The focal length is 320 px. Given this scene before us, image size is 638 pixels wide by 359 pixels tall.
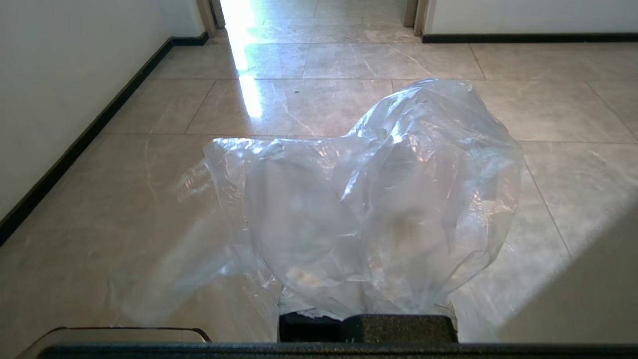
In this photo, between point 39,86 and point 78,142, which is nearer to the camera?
point 39,86

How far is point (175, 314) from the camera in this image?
0.768 m

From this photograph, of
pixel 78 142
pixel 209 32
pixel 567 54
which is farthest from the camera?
pixel 209 32

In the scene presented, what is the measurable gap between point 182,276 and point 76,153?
724 mm

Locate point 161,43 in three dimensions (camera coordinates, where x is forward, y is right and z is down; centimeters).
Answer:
(169.1, -83.3, -72.6)

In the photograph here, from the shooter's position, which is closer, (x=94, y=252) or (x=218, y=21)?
(x=94, y=252)

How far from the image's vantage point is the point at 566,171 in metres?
1.020

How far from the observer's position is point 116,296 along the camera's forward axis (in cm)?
80.5

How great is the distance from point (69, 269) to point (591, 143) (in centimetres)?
167.8

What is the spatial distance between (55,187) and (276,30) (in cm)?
136.9

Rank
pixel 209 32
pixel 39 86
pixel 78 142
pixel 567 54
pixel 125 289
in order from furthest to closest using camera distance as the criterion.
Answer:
pixel 209 32 > pixel 567 54 > pixel 78 142 > pixel 39 86 > pixel 125 289

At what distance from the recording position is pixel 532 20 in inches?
61.27

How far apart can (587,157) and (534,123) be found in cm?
20.7

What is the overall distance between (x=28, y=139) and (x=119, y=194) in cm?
32.5

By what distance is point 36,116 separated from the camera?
3.334 ft

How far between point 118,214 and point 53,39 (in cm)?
65.3

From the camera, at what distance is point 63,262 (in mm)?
879

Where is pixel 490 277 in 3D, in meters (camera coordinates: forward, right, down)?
(0.789, 0.419, 0.237)

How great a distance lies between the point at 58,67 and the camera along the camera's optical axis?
43.46 inches

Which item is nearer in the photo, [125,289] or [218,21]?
[125,289]

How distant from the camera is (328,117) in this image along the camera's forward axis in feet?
4.169

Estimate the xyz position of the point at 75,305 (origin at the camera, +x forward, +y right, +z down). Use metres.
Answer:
(0.794, -0.605, 0.307)

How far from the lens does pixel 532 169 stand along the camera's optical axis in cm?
102.4
